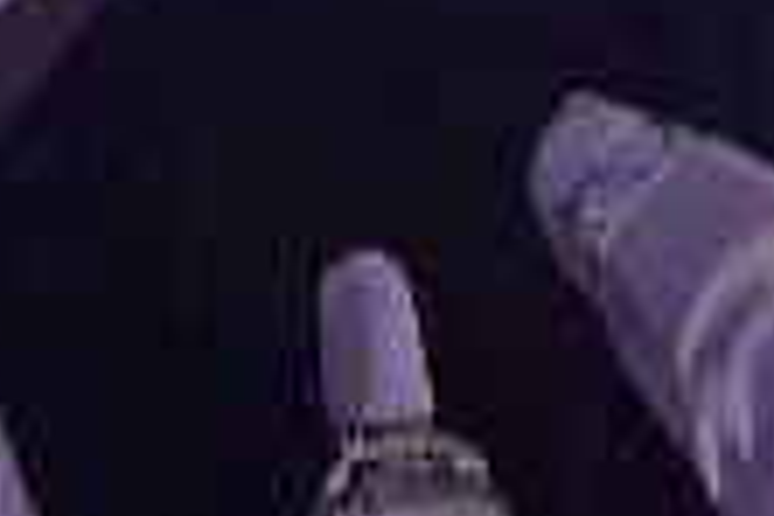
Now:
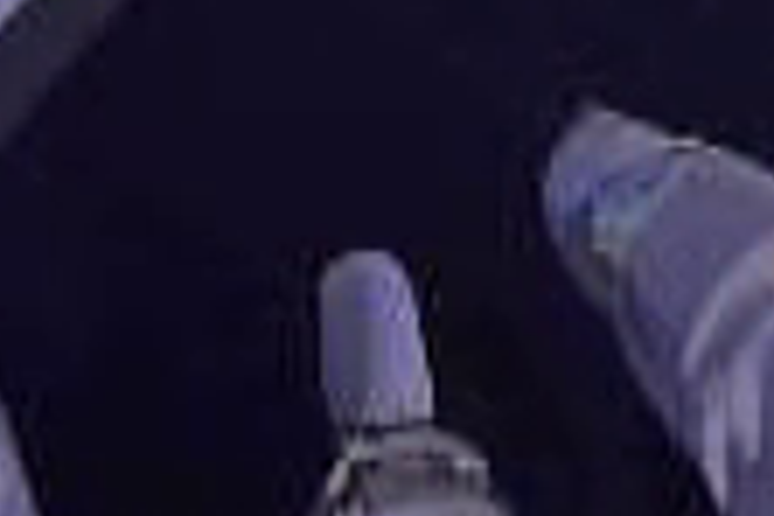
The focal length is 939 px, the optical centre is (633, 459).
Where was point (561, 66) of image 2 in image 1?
[540, 71]
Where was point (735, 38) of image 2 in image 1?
[707, 52]
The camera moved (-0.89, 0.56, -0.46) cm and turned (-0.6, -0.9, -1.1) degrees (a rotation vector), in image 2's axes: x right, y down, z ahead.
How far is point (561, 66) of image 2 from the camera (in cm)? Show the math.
In image 1: (540, 71)
Lens distortion: too large to triangulate
Depth by eye ≈ 83.4 cm
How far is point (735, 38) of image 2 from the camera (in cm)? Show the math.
In image 1: (707, 52)
Lens distortion: too large to triangulate
Depth by eye ≈ 95.3 cm
